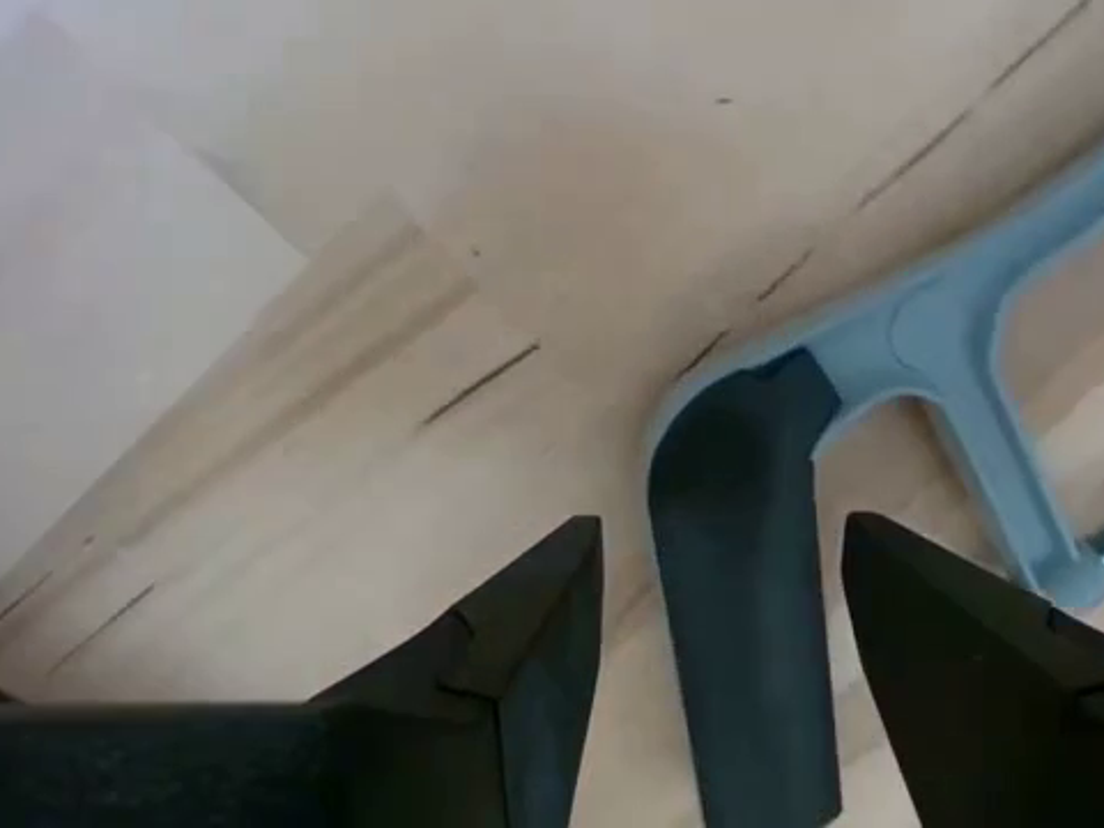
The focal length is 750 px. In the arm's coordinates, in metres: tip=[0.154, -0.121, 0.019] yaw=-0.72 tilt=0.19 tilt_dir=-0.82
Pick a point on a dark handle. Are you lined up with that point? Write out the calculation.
Dark handle: at (744, 578)
Spot straight below the gripper: (707, 516)
Gap right in the picture ≈ 0.006 m
Gap up in the picture ≈ -0.012 m
Picture right, in the arm's axes = (cos(yaw), sin(yaw)) = (cos(-0.72), sin(-0.72)) = (0.752, -0.659)
Picture up, in the arm's axes = (-sin(yaw), cos(yaw)) = (0.659, 0.752)
Move = gap right * picture right + gap up * picture up = 0.006 * (0.752, -0.659) + (-0.012) * (0.659, 0.752) = (-0.003, -0.013) m
New position = tip + move = (0.154, -0.121) + (-0.003, -0.013) = (0.151, -0.134) m
Distance to move = sqrt((-0.003)^2 + (-0.013)^2) = 0.013 m
Lined up (within 0.02 m)? 0.013 < 0.02, so yes
